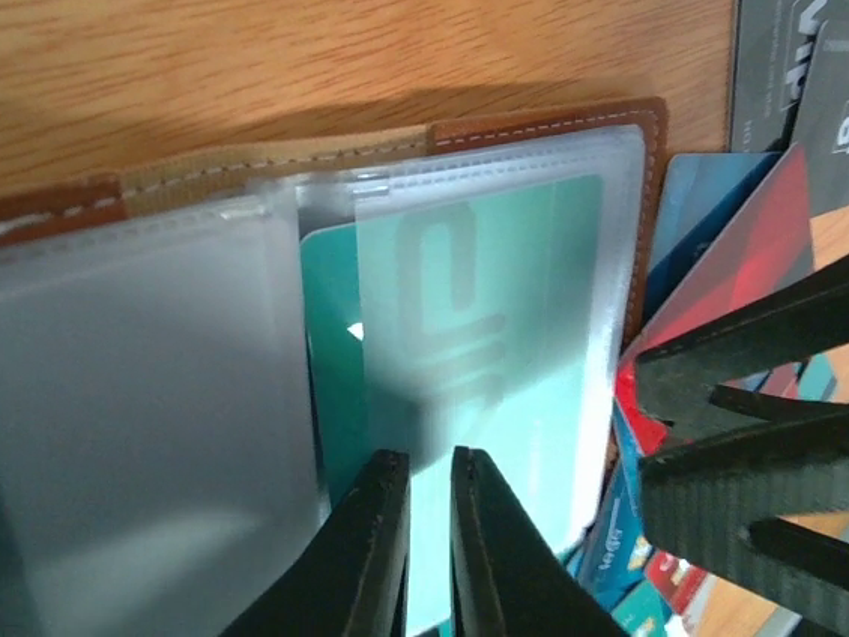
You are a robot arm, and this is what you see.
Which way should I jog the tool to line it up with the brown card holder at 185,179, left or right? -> Left
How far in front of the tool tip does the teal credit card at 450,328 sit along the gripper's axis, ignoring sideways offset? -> Roughly 0.7cm
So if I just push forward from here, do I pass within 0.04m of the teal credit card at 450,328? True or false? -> True
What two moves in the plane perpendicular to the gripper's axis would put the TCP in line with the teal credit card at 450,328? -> 0.3cm right and 2.5cm up
